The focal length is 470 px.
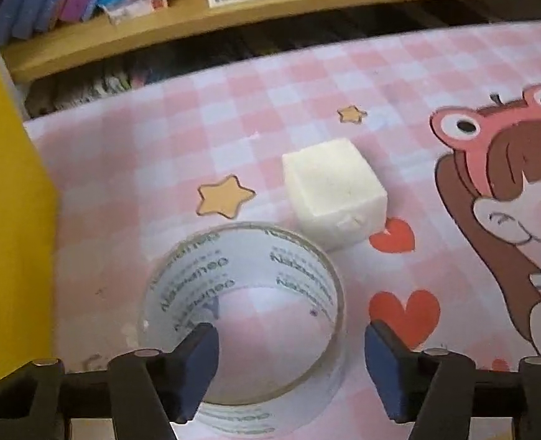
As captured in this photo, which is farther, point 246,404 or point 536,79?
point 536,79

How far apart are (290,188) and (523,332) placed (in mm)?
140

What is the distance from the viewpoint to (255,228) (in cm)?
19.7

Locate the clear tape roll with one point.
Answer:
(245, 319)

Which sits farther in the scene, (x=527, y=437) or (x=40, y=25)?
(x=40, y=25)

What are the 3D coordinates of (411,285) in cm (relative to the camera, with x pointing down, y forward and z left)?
(3.2, 21.9, -6.9)

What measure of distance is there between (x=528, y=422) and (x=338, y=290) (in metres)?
0.11

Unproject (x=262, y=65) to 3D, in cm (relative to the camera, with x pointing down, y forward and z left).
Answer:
(-12.8, 37.1, 0.7)

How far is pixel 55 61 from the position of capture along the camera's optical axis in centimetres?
35.7

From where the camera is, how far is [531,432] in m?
0.06

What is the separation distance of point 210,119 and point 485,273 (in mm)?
213

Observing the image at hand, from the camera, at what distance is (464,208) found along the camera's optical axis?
0.25 m

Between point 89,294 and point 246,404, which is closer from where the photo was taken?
point 246,404

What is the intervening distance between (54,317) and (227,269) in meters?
0.10

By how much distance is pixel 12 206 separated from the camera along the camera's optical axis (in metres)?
0.21

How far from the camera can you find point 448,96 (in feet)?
1.05

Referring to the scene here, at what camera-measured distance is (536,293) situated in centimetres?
20.5

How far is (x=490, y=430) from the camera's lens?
6.51 inches
